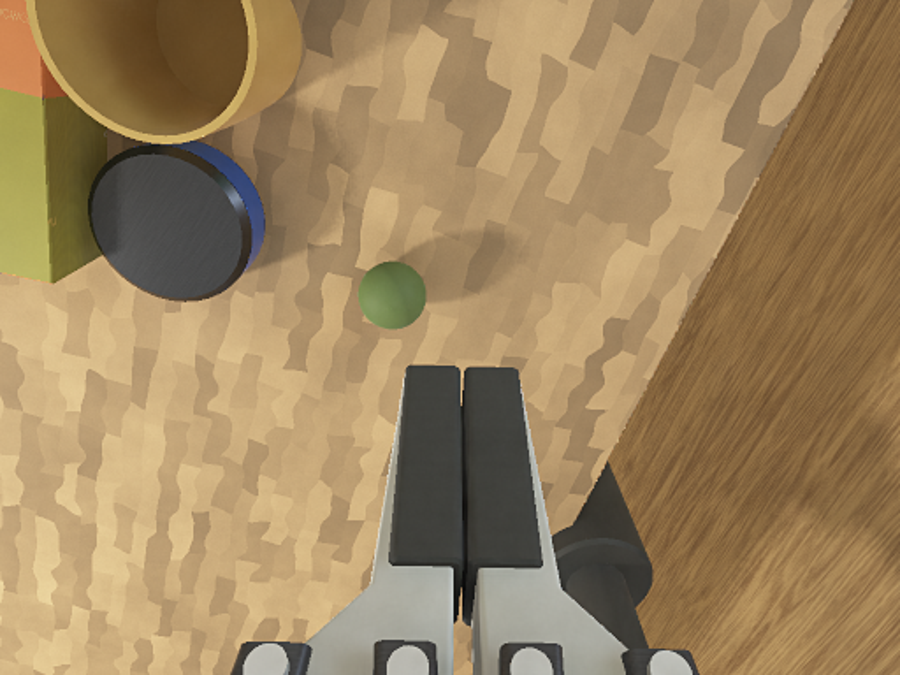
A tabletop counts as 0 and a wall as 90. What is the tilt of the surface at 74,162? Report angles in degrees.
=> 90
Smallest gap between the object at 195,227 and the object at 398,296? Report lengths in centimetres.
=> 6.1
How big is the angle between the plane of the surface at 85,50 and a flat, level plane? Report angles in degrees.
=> 89
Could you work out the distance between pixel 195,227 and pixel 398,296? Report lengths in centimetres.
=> 11.2
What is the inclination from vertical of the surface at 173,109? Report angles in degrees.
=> 2
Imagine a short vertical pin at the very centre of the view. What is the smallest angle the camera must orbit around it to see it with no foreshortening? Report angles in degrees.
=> 64
